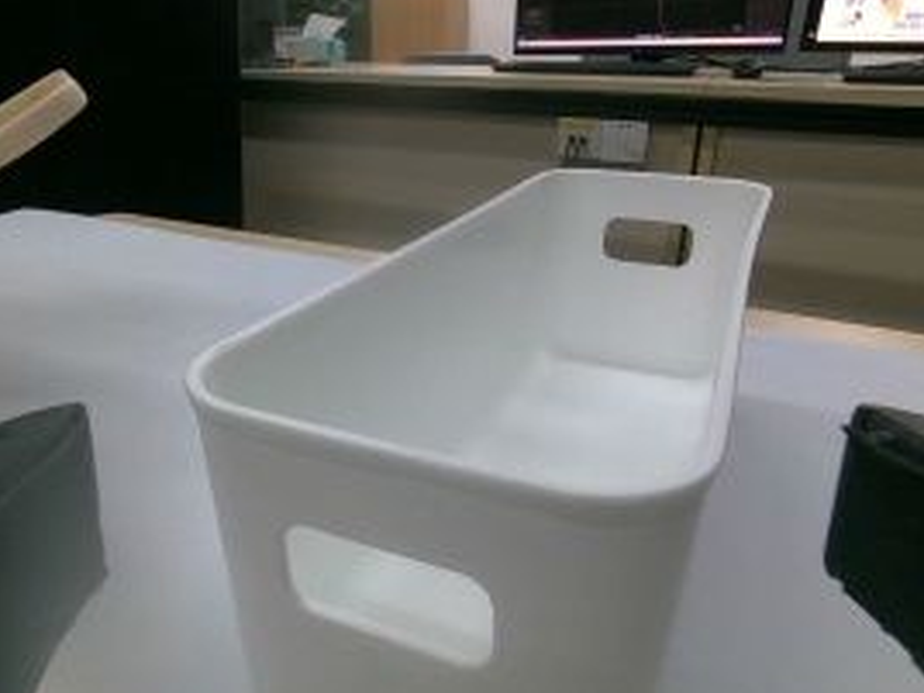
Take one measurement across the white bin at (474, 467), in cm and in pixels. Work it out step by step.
True span ≈ 8.7 cm
Edge pixels: (197, 420), (700, 510)
Span in pixels = √((700 − 197)² + (510 − 420)²) = 511 px
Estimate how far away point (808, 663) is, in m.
0.208
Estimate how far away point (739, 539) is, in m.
0.257
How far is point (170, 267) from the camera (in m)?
0.543
